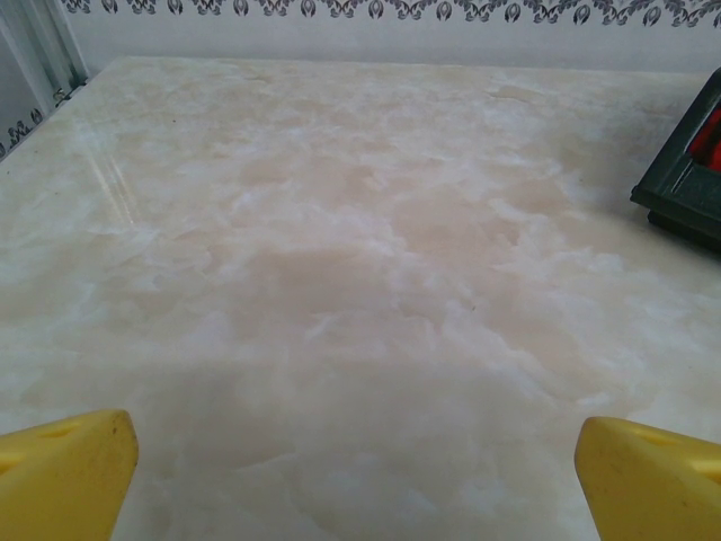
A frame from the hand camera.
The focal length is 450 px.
the black container at pixel [679, 188] target offset from the fingertips (m): right: 0.16, up: 0.01, forward: 0.14
